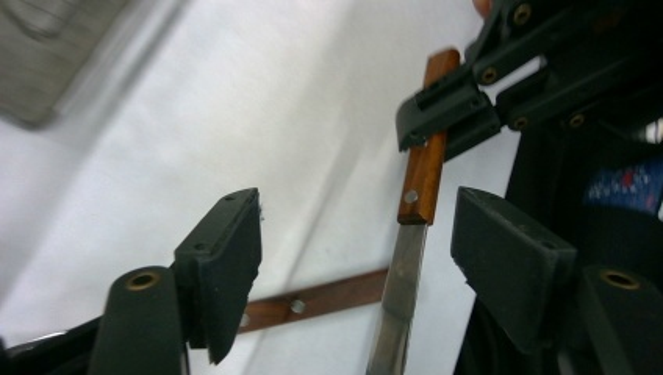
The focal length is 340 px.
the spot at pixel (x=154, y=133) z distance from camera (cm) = 17.7
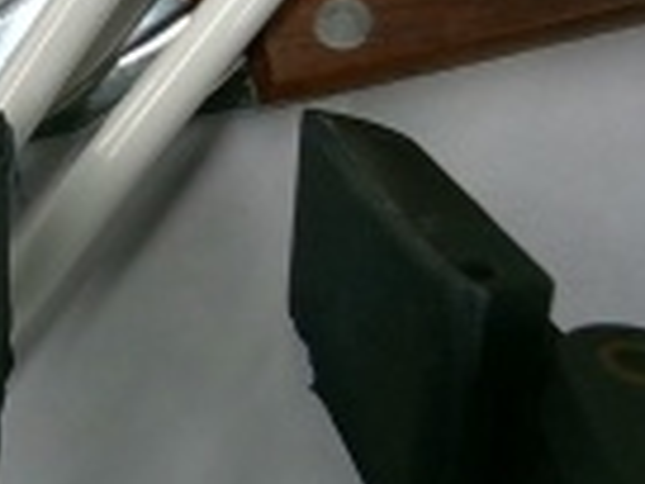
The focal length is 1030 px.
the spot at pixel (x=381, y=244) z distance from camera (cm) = 7.9
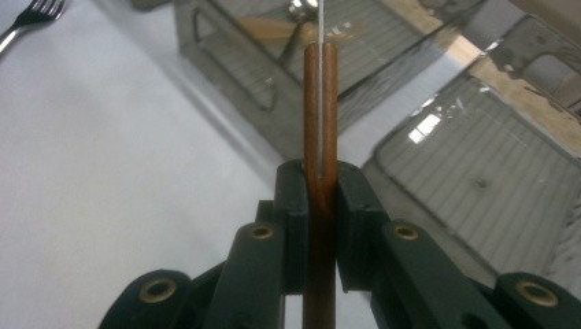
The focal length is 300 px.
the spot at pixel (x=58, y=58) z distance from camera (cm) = 22.4
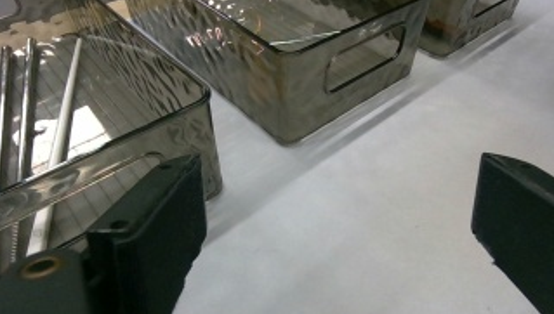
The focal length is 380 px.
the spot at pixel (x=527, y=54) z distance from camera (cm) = 34.9
